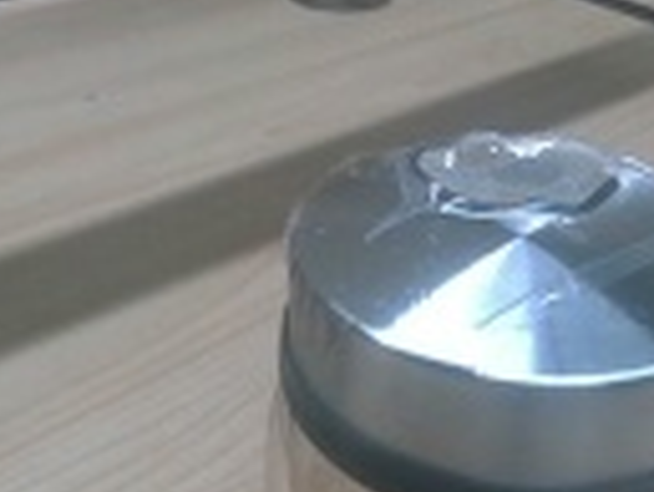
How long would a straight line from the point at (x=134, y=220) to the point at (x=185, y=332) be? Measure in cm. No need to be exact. 7
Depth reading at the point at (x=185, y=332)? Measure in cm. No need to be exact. 31
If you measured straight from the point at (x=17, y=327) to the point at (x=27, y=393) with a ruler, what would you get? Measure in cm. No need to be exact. 3
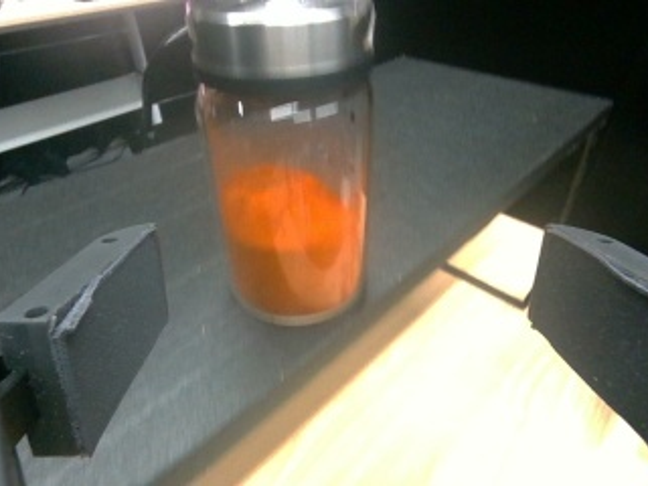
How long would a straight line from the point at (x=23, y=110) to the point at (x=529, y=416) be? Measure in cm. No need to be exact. 206
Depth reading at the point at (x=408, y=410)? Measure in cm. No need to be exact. 37
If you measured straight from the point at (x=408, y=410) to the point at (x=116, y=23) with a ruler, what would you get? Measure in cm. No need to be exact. 222
